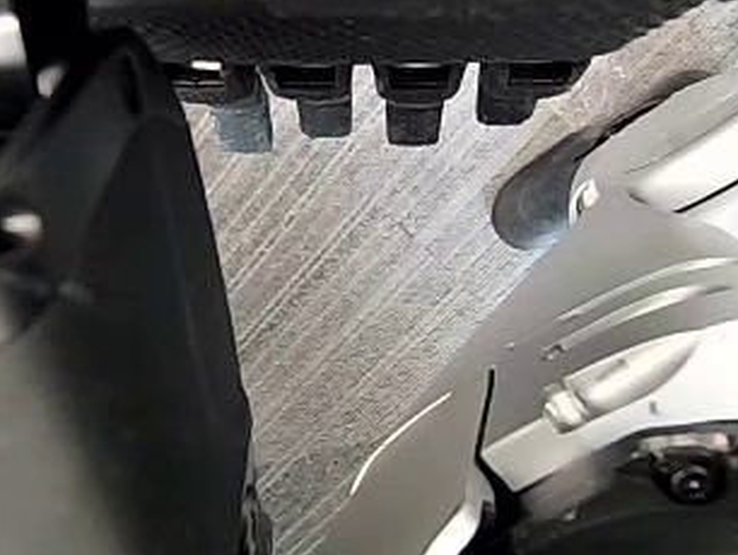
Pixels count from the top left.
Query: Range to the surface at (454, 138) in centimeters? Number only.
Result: 60.2
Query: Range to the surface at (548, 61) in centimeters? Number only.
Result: 9.8
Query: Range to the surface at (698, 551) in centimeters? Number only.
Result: 9.1
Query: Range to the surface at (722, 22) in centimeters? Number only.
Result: 54.4
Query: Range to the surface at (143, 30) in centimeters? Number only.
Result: 7.5
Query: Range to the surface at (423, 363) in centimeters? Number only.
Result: 68.0
